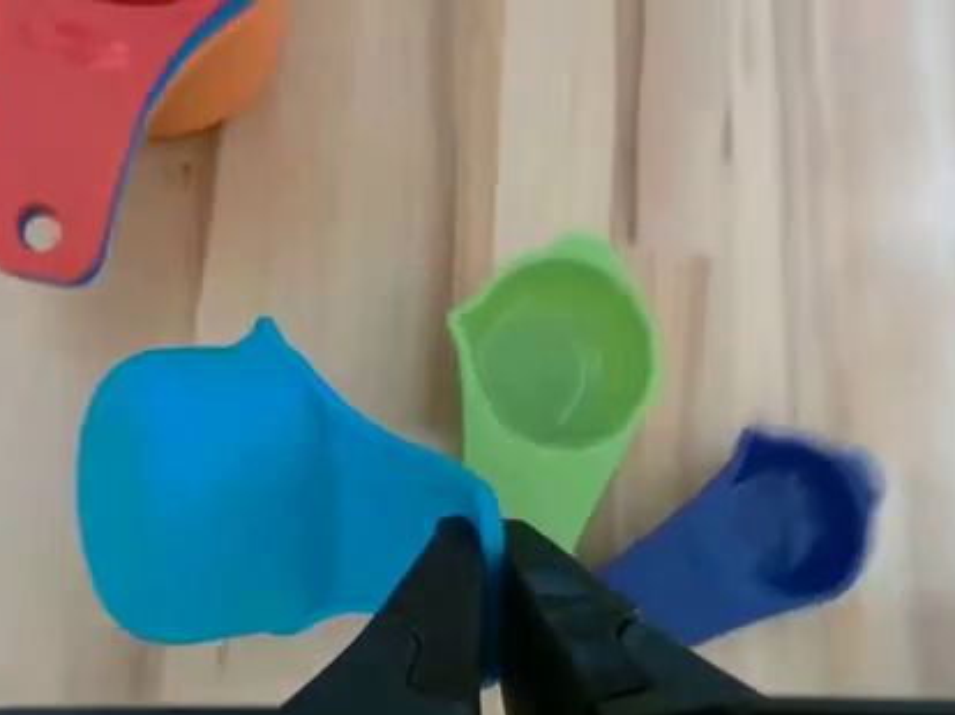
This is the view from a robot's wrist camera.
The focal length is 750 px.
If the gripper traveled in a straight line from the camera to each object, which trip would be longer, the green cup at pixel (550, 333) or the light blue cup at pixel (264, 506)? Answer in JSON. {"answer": "the green cup"}
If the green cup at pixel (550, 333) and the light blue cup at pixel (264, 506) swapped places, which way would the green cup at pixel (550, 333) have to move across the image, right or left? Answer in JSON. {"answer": "left"}
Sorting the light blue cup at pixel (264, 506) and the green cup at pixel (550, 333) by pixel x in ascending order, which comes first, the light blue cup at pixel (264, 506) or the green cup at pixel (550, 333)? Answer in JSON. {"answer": "the light blue cup"}
